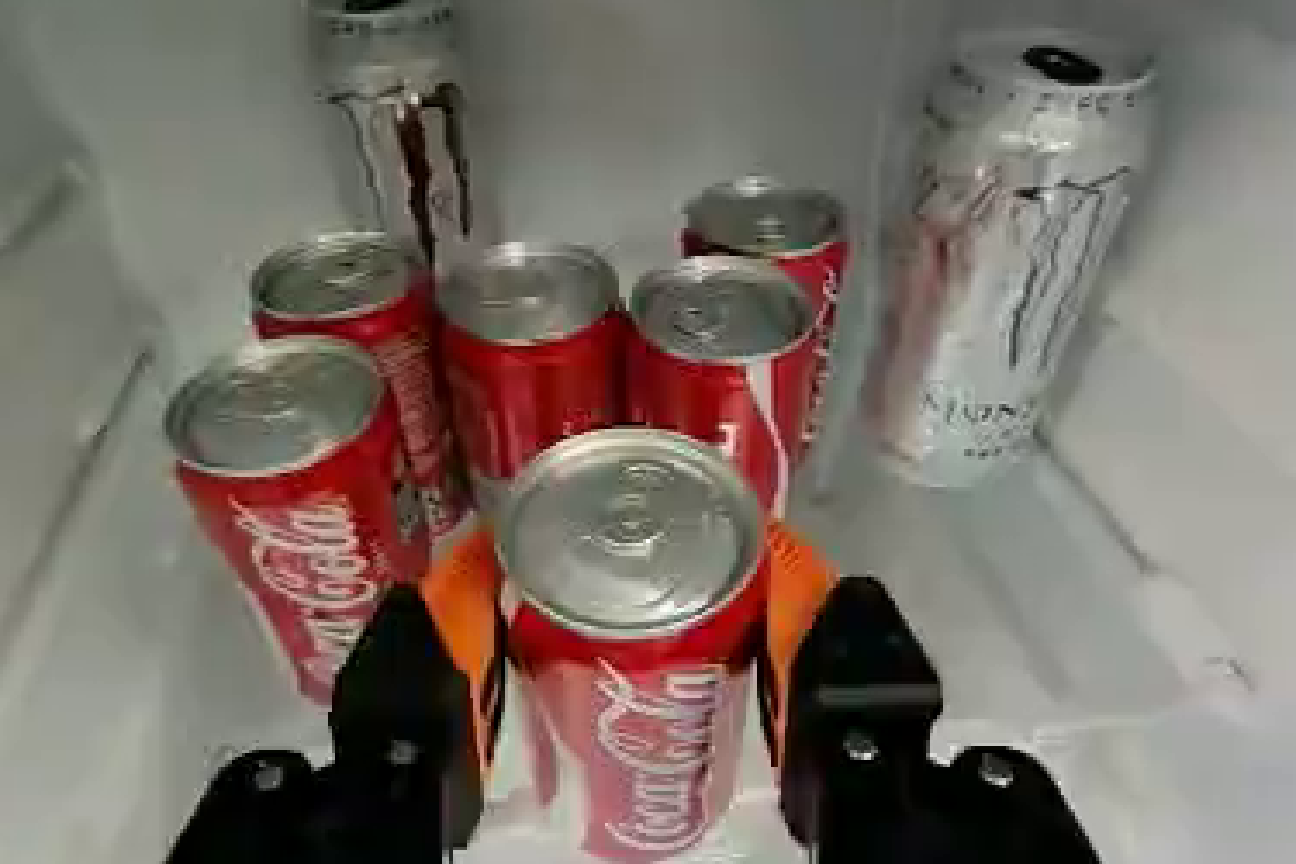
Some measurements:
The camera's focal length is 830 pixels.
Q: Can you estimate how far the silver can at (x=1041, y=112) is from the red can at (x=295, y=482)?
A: 21.9 cm
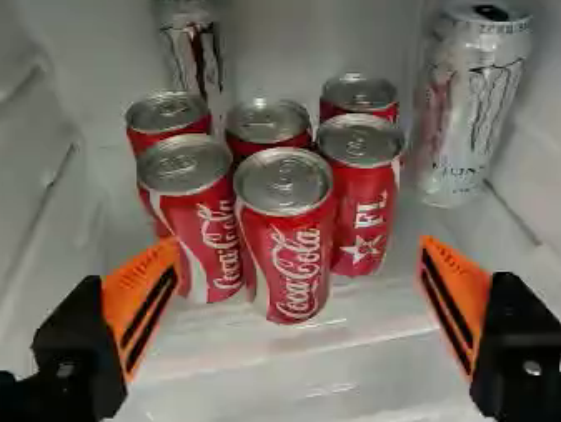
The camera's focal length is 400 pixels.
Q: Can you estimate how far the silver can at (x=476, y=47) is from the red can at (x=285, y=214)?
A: 16.2 cm
